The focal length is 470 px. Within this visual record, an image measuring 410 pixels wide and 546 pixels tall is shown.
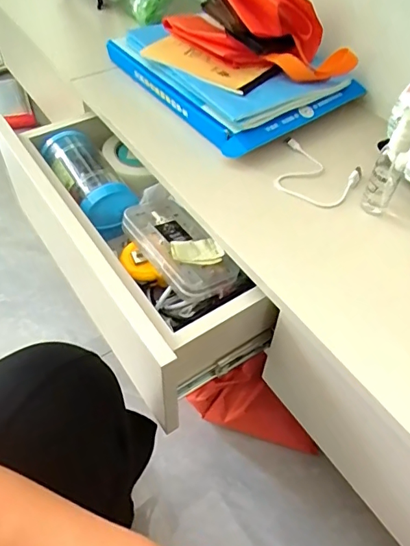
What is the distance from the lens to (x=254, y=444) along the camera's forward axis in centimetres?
78.0

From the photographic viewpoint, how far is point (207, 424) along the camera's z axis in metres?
0.795

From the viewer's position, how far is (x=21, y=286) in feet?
3.376

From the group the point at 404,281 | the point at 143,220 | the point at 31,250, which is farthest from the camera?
the point at 31,250

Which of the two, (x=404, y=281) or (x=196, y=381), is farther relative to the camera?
(x=196, y=381)

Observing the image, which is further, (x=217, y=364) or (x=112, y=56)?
(x=112, y=56)

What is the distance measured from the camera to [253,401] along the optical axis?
758 mm

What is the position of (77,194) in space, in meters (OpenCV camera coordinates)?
(-0.184, -0.114, 0.678)

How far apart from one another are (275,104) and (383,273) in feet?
0.957

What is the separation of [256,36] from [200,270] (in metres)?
0.343

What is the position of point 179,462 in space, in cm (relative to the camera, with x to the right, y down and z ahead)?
(-4.2, 31.3, 78.5)

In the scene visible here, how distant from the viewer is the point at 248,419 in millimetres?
770

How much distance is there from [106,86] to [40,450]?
64.5 cm

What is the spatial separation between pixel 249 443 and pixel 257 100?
0.536m

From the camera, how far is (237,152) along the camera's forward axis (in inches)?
23.87

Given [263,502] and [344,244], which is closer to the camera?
[344,244]

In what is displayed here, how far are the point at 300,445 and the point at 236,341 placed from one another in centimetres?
30.1

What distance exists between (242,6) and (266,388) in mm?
549

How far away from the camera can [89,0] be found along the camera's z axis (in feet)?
4.660

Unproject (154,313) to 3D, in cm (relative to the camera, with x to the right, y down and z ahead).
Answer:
(-5.3, 4.2, 49.4)

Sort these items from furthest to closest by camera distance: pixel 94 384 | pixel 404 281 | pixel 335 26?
pixel 335 26
pixel 404 281
pixel 94 384

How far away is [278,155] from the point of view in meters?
0.627

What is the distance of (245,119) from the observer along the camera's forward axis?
610 millimetres
